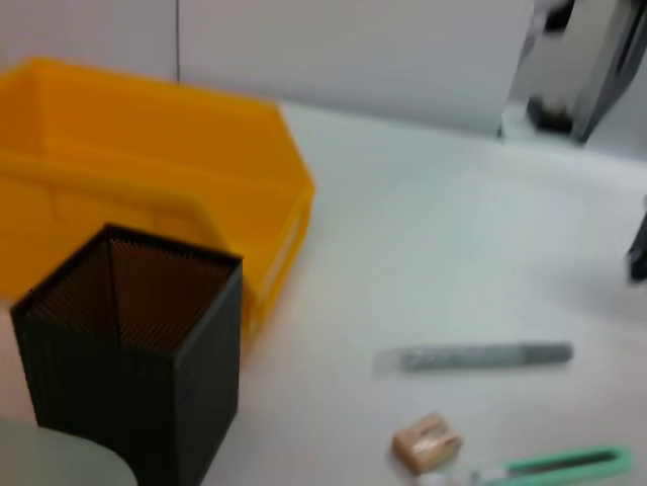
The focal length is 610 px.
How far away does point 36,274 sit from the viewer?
15.07 inches

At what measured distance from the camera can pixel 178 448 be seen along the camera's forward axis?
26.4 centimetres

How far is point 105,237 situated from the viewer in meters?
0.302

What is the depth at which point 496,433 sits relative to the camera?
35.6 centimetres

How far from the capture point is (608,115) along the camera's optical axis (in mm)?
1872

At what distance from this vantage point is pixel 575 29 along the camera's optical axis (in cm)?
222.1

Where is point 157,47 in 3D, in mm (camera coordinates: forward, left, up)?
(693, 178, 222)

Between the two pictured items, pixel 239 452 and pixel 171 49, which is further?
pixel 171 49

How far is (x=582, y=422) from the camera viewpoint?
36.9cm

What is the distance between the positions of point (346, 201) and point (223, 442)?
0.276 metres

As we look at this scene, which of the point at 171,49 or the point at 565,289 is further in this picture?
the point at 171,49

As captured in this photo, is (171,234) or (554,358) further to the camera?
(554,358)

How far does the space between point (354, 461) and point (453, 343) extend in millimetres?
120

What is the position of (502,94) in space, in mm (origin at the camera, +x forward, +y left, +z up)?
(719, -216, 175)

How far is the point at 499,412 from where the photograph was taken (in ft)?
1.212

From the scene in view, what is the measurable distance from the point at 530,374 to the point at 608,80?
5.529 feet

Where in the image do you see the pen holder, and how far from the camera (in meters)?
(131, 349), 0.237 meters

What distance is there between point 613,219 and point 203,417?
0.449m
